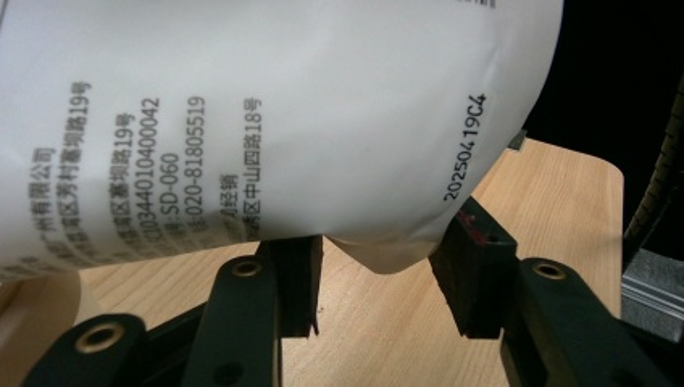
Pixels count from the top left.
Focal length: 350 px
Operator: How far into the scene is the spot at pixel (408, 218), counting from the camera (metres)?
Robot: 0.070
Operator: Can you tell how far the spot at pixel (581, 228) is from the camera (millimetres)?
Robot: 242
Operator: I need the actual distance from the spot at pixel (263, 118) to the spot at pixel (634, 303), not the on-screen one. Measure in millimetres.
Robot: 1259
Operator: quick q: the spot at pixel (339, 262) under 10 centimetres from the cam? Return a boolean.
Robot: False
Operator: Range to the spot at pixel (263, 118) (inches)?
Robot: 2.2
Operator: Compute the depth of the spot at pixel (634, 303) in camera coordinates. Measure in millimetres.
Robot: 959
